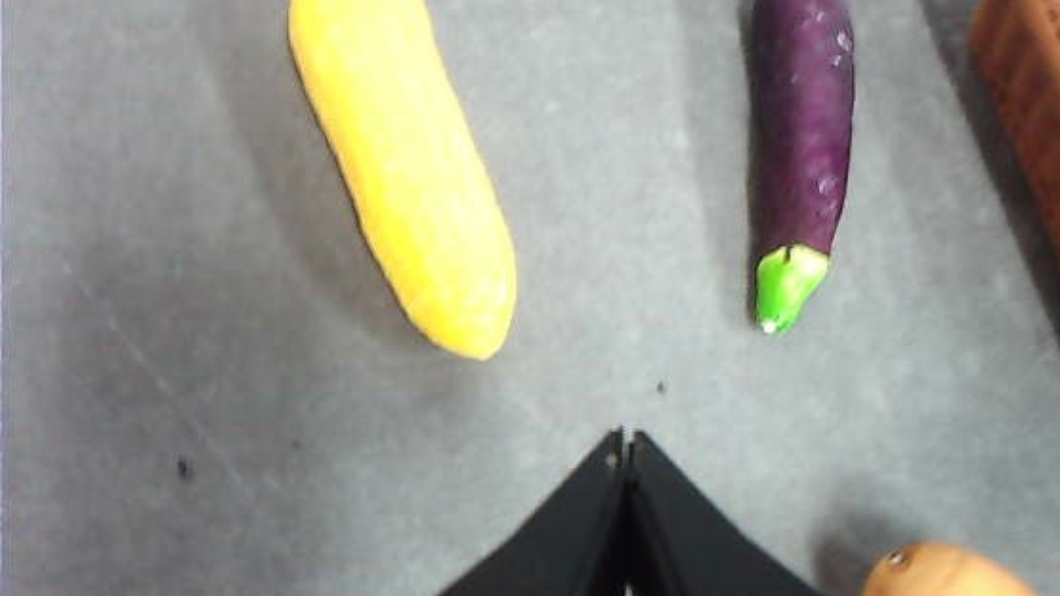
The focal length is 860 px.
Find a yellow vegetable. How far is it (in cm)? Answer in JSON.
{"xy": [398, 148], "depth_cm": 25.6}
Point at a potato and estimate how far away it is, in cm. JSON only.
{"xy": [950, 587], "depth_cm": 25.4}
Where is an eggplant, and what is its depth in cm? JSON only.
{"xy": [799, 136], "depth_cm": 33.3}
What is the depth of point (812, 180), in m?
0.33
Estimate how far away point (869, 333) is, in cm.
34.7
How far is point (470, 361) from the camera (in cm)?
27.5
